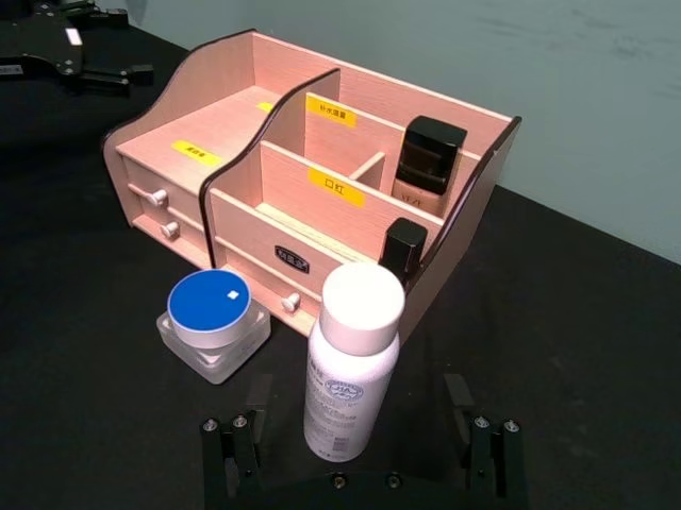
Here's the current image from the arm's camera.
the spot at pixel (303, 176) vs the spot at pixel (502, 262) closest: spot at pixel (303, 176)
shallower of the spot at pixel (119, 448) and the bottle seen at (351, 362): bottle seen at (351, 362)
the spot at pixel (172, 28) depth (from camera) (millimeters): 724
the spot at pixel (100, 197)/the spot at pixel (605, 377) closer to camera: spot at pixel (605, 377)
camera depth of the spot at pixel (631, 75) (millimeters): 377
